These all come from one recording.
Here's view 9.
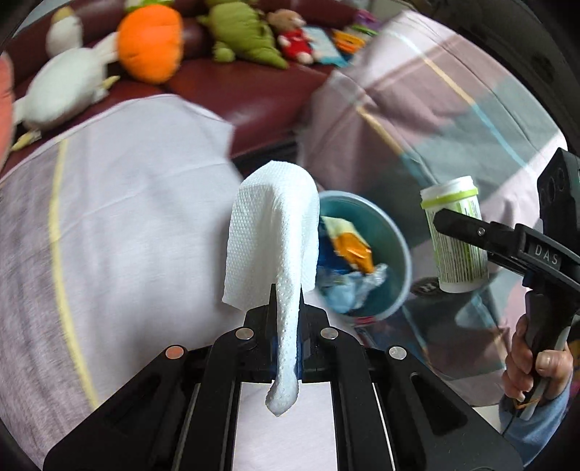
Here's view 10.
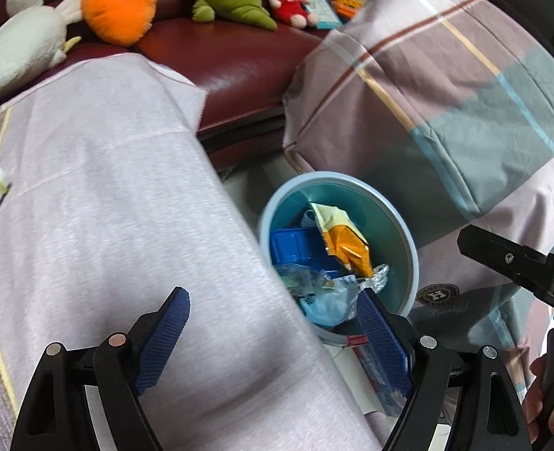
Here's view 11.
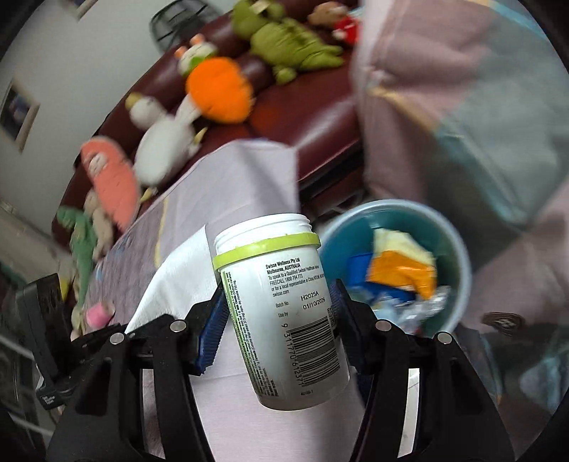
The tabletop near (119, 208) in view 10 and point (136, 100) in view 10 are one hundred fifty-two millimetres apart.
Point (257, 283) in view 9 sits one hundred forty-two millimetres from the camera.
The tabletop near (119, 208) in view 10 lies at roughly one hundred sixty-eight millimetres from the camera.
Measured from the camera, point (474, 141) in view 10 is two hundred forty-seven millimetres away.
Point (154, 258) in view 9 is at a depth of one hundred ninety-five millimetres.
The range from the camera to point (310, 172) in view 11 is five hundred thirty-nine millimetres.
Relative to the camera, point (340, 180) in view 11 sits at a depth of six hundred twenty-six millimetres.
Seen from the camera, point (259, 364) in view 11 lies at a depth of eighty-two millimetres.
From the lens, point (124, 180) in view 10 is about one hundred seventy-nine millimetres away.
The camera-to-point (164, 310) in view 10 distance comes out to eighty-eight millimetres.
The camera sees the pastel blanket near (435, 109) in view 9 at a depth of two hundred ninety-two millimetres.
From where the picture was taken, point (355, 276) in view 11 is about three hundred forty-seven millimetres away.
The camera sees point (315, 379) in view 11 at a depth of seventy-seven millimetres.
